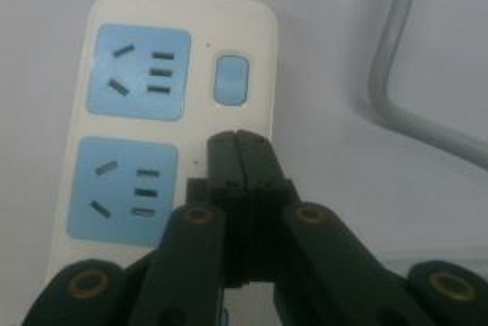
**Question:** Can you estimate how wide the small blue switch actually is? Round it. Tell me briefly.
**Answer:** The true width of the small blue switch is 0.01 m.

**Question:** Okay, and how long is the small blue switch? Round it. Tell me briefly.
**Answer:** At its longest, the small blue switch measures roughly 0.02 m.

